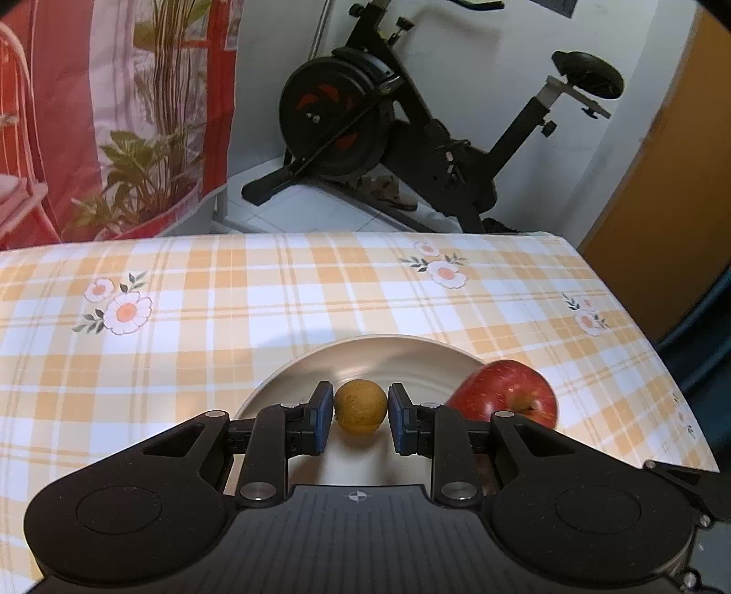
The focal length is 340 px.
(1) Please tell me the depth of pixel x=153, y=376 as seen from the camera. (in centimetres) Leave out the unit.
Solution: 17.9
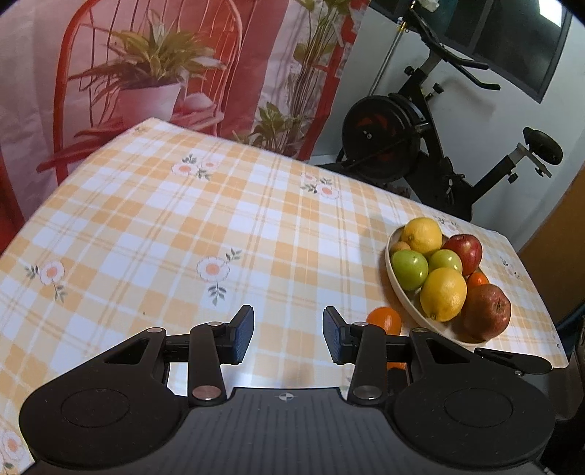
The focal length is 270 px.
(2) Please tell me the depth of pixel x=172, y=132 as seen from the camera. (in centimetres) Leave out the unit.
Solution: 42.3
